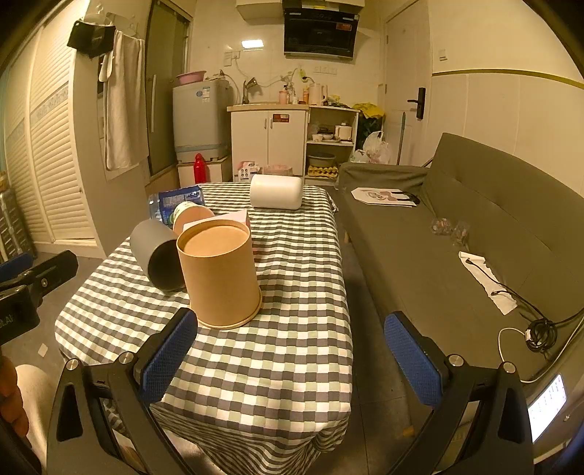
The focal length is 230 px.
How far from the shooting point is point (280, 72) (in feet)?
6.03

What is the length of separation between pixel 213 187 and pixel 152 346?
22.66 inches

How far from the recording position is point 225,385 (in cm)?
16.0

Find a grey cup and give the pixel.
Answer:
(156, 255)

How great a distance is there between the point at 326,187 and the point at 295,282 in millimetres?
1937

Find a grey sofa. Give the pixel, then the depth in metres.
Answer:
[414, 250], 0.712 metres

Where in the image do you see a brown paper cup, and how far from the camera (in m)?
[218, 274], 0.186 m

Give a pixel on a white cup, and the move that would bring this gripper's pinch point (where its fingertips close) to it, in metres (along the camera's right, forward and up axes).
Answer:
(276, 192), offset (-0.031, 0.304, 0.139)

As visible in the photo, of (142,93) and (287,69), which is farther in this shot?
(287,69)

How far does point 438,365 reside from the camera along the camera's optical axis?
0.06 metres

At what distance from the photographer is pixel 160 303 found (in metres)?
0.23

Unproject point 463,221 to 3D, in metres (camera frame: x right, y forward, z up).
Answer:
(0.741, 0.763, 0.102)

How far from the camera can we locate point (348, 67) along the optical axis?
177.3cm

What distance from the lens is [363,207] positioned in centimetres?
100.7

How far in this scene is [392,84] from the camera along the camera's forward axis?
1583 mm

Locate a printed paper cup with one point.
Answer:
(191, 215)

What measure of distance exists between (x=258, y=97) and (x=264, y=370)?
247.8cm

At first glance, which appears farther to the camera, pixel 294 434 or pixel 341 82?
pixel 341 82

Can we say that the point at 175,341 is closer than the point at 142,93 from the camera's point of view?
Yes

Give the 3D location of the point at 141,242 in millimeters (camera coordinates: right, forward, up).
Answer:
(-190, 240, 4)

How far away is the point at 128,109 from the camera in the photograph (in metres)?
0.96

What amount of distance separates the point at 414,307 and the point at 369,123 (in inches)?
77.63
